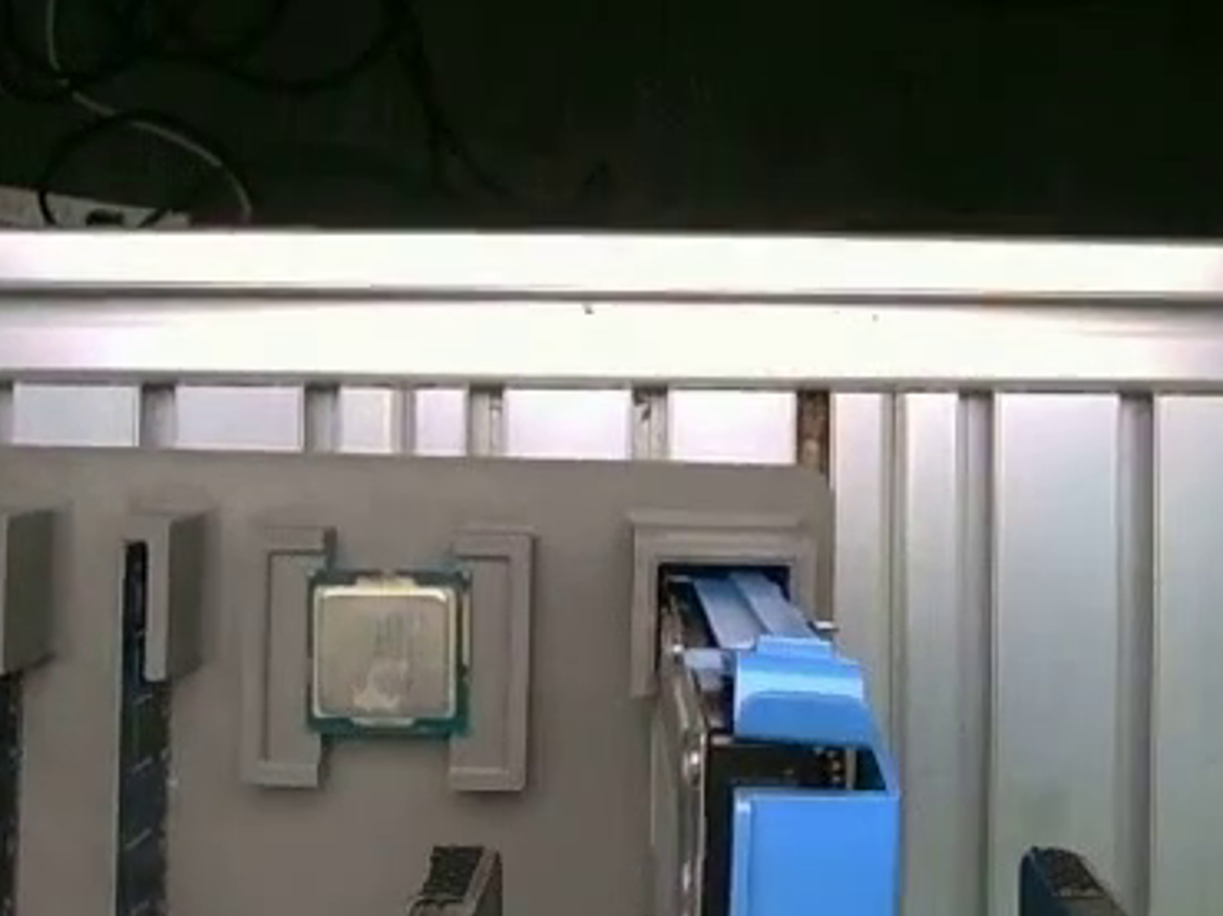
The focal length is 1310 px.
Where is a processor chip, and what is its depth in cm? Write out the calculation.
Location: (385, 653)
Endpoints: (390, 573), (390, 732)
Size in pixels = 732 − 573 = 159 px
Physical size ≈ 3.6 cm
Distance = focal length × physical size ÷ size in pixels = 1310 × 3.6 ÷ 159 = 29.7 cm
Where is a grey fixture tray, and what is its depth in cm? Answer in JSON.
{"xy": [573, 570], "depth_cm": 30.9}
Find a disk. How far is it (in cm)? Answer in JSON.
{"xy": [771, 844], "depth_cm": 15.8}
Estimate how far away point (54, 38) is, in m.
1.15
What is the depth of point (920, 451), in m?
0.32
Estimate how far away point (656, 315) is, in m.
0.32
